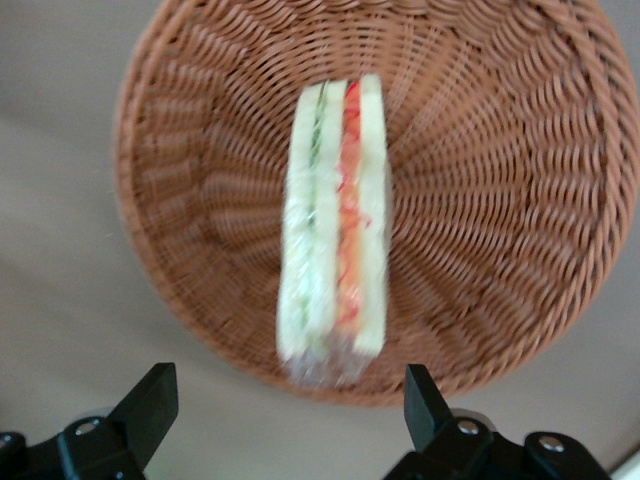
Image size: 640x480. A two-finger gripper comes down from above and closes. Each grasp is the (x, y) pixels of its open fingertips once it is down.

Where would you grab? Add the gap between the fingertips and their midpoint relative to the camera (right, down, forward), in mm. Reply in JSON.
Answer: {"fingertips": [[267, 230], [409, 230]], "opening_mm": 71, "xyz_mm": [7, -7, 193]}

